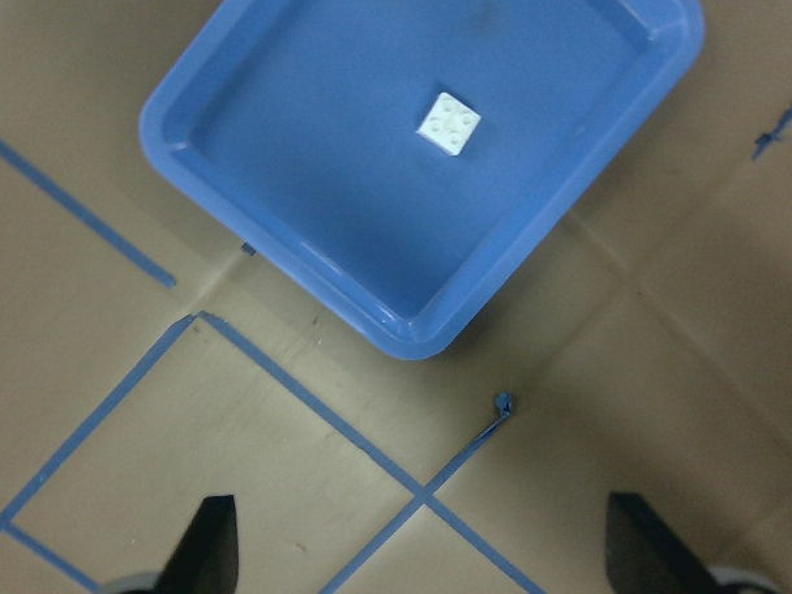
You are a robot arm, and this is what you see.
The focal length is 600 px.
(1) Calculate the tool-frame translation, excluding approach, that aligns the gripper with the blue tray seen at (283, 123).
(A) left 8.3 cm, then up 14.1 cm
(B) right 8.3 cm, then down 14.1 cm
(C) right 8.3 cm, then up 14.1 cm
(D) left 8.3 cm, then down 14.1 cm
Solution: (A) left 8.3 cm, then up 14.1 cm
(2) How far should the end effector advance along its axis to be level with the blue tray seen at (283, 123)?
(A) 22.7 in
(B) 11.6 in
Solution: (B) 11.6 in
